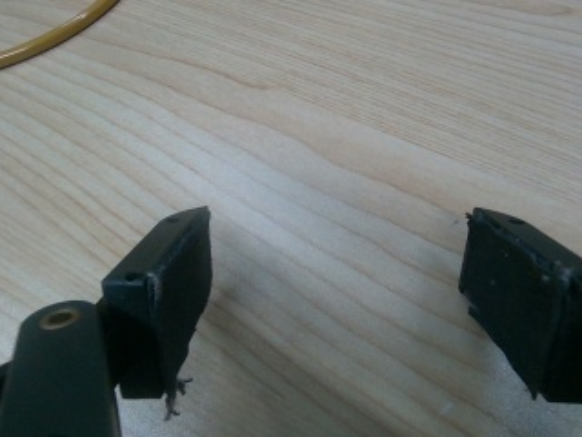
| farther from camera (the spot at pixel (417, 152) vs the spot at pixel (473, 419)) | The spot at pixel (417, 152) |
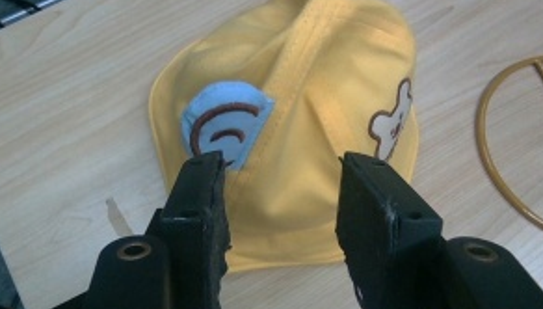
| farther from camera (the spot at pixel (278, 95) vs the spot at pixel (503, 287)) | The spot at pixel (278, 95) |
